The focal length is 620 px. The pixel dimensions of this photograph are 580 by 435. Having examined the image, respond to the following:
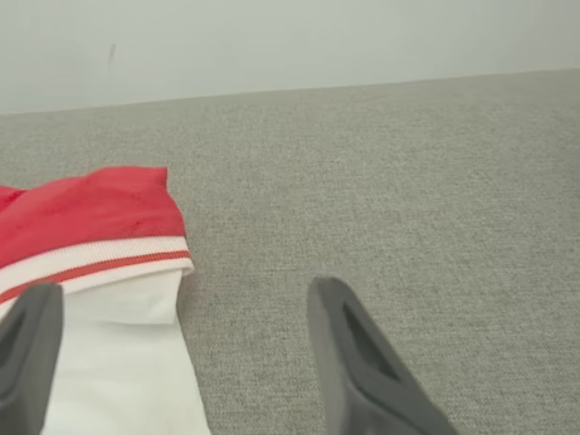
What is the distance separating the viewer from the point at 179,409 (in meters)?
0.193

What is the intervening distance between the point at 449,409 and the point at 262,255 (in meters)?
0.102

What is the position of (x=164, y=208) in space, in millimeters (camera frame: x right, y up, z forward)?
(-47, 4, 226)

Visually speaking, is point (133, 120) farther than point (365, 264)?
Yes

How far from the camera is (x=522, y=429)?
19.7cm

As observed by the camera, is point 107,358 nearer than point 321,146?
Yes

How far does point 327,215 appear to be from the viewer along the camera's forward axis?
0.295 metres

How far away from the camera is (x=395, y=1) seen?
0.627 metres

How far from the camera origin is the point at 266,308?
239 millimetres

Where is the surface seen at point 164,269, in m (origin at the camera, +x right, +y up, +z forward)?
(-0.044, -0.018, 0.213)

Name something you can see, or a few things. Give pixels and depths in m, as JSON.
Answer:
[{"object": "sleeve", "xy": [106, 411], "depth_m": 0.187}]

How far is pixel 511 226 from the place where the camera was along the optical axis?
0.286 metres

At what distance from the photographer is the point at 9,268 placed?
0.691 feet

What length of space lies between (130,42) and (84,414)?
50.6 centimetres

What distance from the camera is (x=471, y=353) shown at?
223 mm

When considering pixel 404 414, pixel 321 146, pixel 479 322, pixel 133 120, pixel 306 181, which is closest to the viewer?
pixel 404 414

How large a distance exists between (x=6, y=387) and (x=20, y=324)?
0.016m

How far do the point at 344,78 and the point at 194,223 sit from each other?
406 mm
